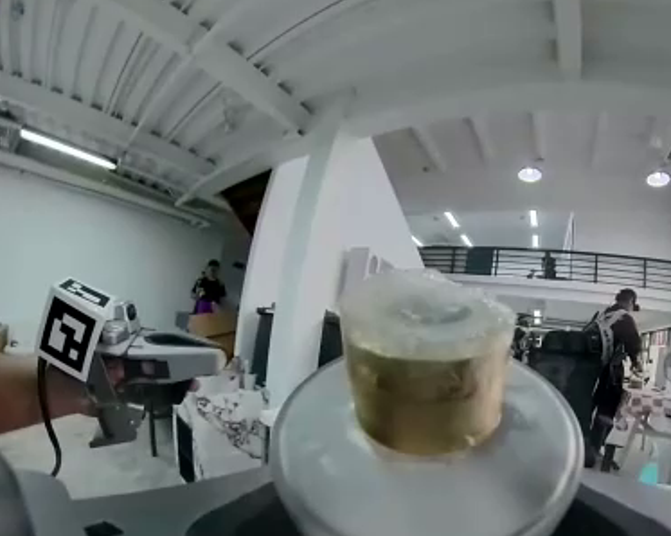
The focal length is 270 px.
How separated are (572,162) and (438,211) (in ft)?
12.782

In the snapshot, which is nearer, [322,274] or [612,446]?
[612,446]

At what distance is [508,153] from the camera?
244.08 inches

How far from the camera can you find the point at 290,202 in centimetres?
289.8

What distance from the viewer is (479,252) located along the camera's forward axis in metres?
6.904

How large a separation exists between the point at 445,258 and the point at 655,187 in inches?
239.04

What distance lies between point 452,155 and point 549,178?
274.9 cm

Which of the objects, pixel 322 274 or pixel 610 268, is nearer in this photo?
pixel 322 274

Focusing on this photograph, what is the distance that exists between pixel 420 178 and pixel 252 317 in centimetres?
700.2

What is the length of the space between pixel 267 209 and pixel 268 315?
102.5cm

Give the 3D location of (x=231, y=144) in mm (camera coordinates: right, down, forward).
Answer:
(-1167, -1337, 3046)

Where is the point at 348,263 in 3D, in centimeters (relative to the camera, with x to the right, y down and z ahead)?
(14.9, -5.7, 341.4)

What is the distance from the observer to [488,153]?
6439 millimetres

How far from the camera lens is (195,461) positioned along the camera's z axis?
1.363m

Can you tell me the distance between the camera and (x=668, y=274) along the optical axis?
3.148 meters

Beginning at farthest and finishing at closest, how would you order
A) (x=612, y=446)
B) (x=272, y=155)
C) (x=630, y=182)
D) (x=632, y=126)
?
(x=630, y=182) → (x=632, y=126) → (x=272, y=155) → (x=612, y=446)

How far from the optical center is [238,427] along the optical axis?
4.987 feet

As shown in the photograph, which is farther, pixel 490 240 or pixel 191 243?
pixel 490 240

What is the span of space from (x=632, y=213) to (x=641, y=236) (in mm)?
656

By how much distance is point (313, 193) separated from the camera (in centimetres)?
188.7

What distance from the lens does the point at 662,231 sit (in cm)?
350.2

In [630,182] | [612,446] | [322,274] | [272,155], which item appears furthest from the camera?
[630,182]

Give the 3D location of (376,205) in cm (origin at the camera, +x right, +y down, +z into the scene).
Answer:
(55.1, -88.1, 387.6)
